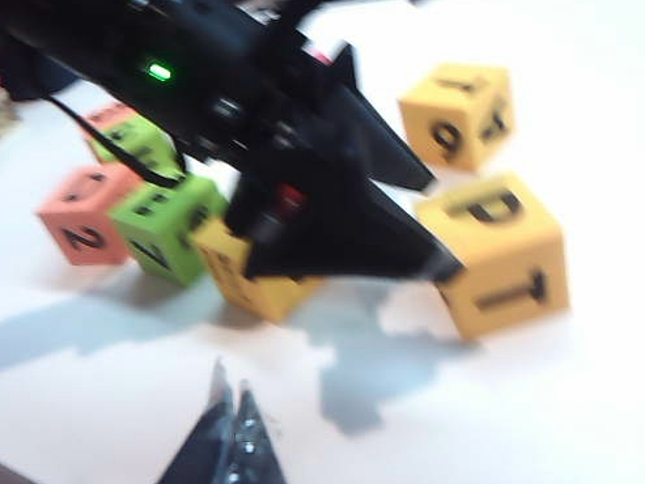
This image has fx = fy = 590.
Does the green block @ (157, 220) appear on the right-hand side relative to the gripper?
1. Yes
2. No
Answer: 2. No
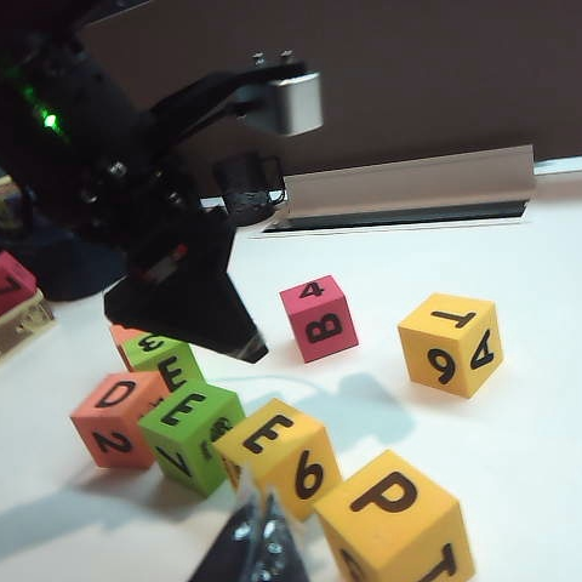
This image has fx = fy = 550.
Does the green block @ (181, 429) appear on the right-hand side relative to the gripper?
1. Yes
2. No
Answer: 2. No
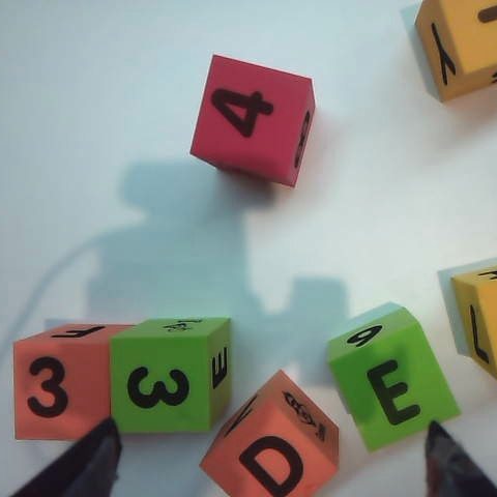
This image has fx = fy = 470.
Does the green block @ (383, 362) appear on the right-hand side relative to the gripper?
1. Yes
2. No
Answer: 1. Yes
